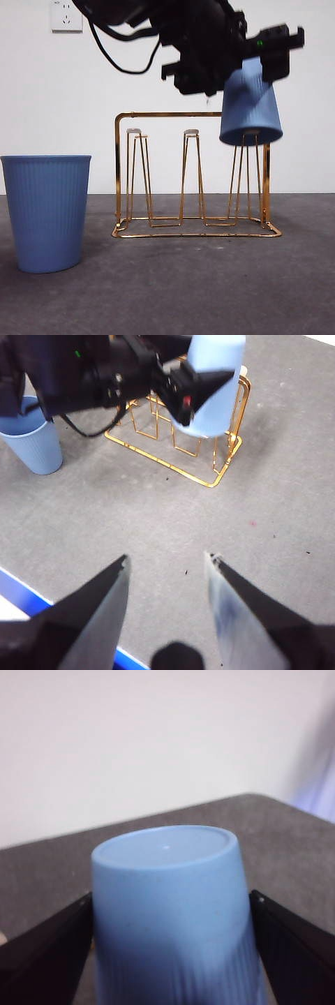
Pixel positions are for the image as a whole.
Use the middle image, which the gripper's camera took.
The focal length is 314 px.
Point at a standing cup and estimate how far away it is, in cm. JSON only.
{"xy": [33, 439], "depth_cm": 44.3}
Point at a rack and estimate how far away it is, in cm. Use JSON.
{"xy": [214, 483], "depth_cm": 52.1}
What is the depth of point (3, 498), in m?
0.495
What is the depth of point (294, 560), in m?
0.459
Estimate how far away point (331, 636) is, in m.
0.057
